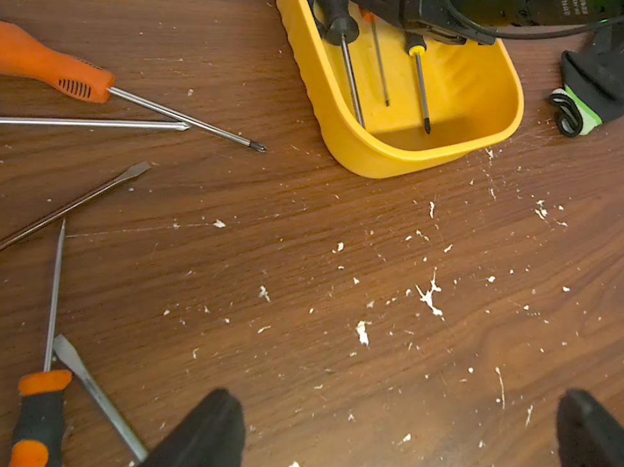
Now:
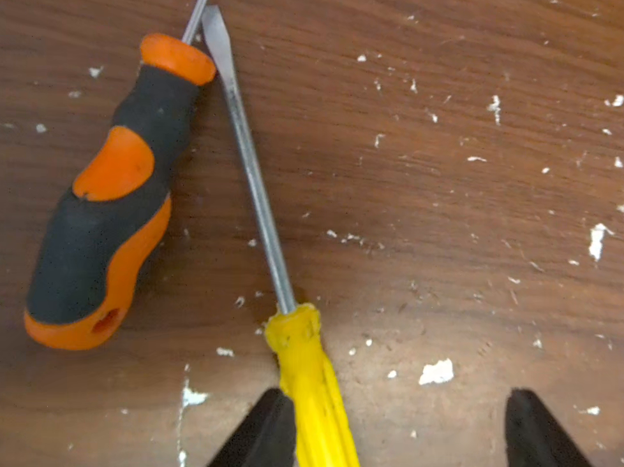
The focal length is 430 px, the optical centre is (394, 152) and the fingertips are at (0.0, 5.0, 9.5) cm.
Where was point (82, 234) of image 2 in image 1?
out of view
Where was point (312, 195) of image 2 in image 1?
[162, 411]
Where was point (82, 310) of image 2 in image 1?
out of view
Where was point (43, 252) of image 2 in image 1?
out of view
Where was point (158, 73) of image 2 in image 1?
[34, 397]
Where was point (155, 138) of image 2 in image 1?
[44, 436]
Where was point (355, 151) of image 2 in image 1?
[182, 368]
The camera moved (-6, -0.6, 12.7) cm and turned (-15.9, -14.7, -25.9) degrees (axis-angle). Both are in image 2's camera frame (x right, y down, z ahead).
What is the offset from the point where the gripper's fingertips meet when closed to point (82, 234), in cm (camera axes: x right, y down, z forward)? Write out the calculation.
In image 1: out of view, so can't triangulate
Depth ≈ 10.4 cm
Right of the camera ≈ -7.6 cm
Down from the camera ≈ 1.8 cm
From the fingertips = (right, down, depth) - fingertips = (-7.6, 1.8, 10.4) - (0.0, 5.0, 9.5) = (-7.6, -3.2, 0.9) cm
Would the fingertips close on that exact spot? no
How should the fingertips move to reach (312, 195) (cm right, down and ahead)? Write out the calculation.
In image 1: (162, 411)
Lens distortion: small, but non-square pixels can throw off triangulation
Depth ≈ 14.3 cm
Right of the camera = (x - centre x) * depth / focal length = (312 - 394) * 14.3 / 430 = -2.7 cm
Down from the camera = (y - centre y) * depth / focal length = (195 - 152) * 14.3 / 430 = 1.4 cm
From the fingertips = (right, down, depth) - fingertips = (-2.7, 1.4, 14.3) - (0.0, 5.0, 9.5) = (-2.7, -3.6, 4.8) cm
Would the fingertips close on that exact spot? no
